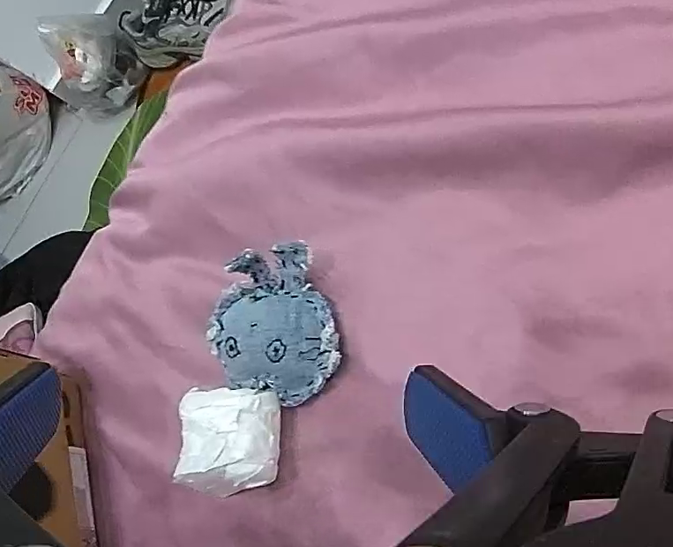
the camera and point 11,89 more than 2000 mm apart? Return a boolean. -> false
How far away does point 145,108 sit from the point where this was shot (millimeters)? -> 1110 mm
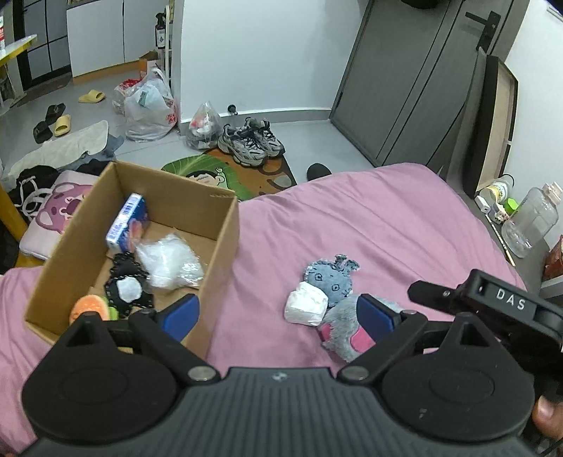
the camera and point 241,137 more than 3000 mm apart? Return a boolean. -> false
How far away does point 302,343 sit from the point where this was shot (millimeters)? -> 270 mm
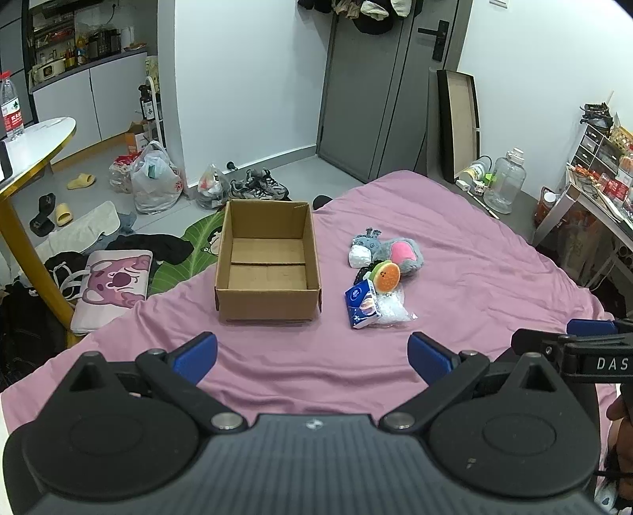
the camera and point 88,136 more than 3000 mm apart? Return a boolean. -> false
How far away does point 506,147 sit from the point where this was shot (millimeters)? -> 993 mm
